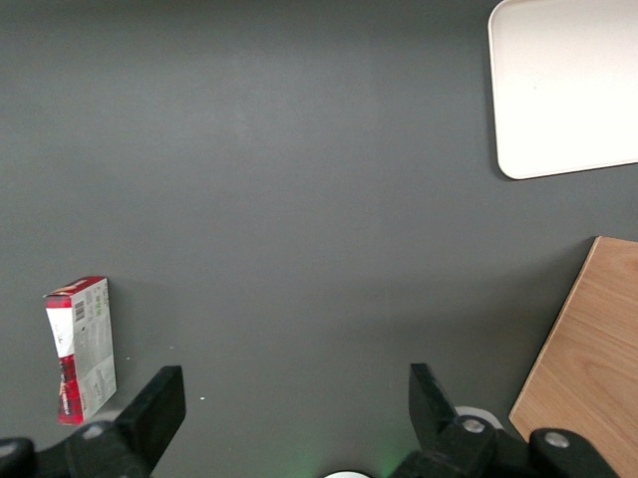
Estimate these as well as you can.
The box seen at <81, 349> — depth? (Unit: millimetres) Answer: 597 mm
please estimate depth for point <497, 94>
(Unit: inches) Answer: 23.3 in
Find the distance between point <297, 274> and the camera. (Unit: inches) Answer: 25.6 in
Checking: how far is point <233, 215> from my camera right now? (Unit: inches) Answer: 25.0 in
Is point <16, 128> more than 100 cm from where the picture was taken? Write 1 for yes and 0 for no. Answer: 0
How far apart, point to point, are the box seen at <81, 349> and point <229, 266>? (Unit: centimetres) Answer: 25.9 cm
